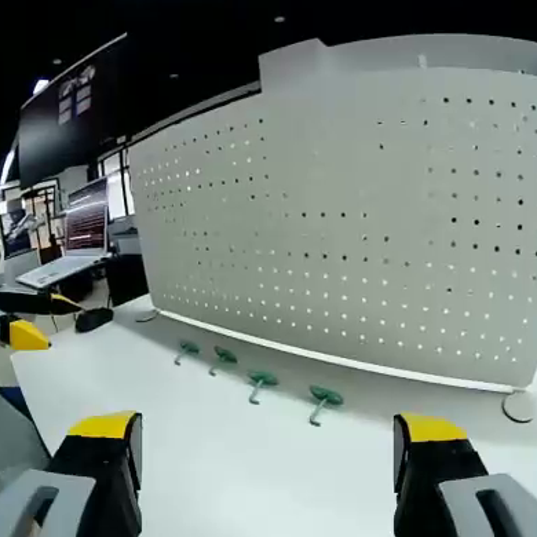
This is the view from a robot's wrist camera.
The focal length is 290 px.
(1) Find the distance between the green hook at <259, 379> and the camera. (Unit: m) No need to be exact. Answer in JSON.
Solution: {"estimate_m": 0.37}
